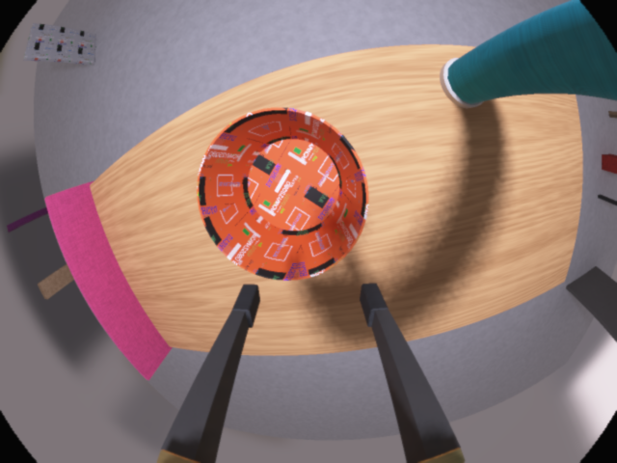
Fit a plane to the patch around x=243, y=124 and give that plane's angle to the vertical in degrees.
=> 16°
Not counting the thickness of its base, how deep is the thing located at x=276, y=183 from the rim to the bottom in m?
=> 0.11 m
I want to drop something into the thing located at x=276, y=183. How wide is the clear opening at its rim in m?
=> 0.22 m
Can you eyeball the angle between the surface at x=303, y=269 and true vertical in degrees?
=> 16°
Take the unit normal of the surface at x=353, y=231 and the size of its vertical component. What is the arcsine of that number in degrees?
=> 16°
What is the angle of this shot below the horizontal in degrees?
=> 68°
